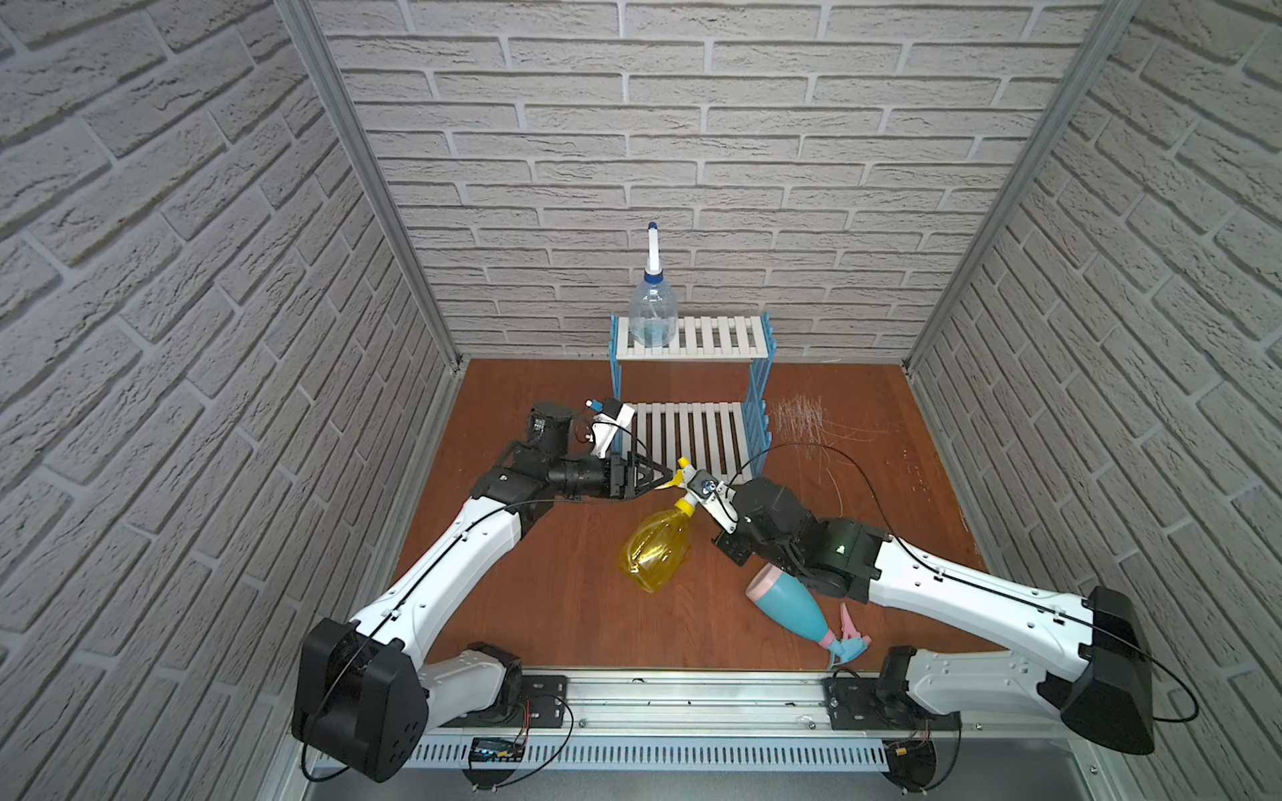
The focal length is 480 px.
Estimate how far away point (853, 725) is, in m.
0.735
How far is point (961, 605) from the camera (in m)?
0.465
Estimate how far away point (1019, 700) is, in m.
0.507
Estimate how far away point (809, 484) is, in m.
1.008
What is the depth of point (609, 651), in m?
0.804
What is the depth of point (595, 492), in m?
0.677
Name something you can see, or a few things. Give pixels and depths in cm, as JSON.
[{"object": "clear spray bottle blue cap", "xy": [653, 312], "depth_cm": 88.8}, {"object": "pile of thin dry straws", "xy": [812, 434], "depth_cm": 109.4}, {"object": "green circuit board", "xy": [483, 749], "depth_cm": 73.5}, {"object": "black round connector box", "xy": [912, 764], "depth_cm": 71.7}]
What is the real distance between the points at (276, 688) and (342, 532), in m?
0.239
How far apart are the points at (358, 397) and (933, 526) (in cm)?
112.3
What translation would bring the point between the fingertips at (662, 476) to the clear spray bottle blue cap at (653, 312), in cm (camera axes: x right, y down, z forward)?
-1.5, -28.0, 15.0
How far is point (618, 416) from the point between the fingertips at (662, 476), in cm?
11.5
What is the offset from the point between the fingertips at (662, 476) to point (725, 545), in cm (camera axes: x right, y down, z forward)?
8.7, 8.5, -7.3
